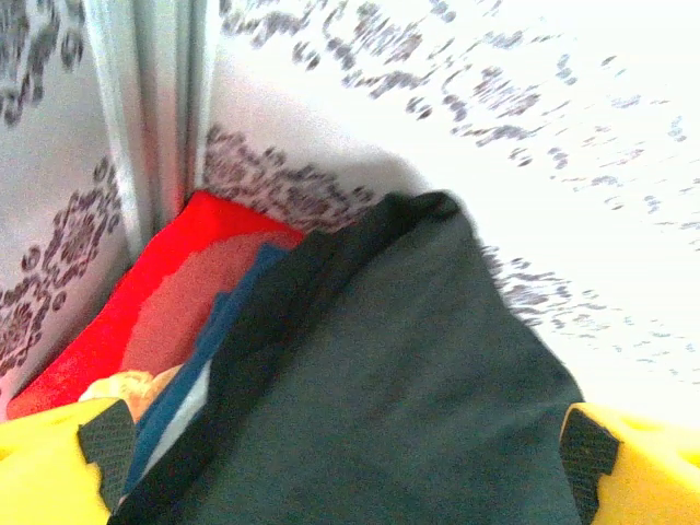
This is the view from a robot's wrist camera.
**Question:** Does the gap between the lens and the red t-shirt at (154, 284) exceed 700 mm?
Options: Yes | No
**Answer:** No

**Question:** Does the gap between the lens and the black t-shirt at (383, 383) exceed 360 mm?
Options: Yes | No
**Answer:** No

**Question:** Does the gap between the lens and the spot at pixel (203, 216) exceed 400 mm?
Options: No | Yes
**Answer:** No

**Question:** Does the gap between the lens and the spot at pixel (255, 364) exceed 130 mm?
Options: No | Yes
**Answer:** Yes

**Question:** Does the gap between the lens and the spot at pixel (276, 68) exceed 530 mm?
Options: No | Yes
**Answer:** No

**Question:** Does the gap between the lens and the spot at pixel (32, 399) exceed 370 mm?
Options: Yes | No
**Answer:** No

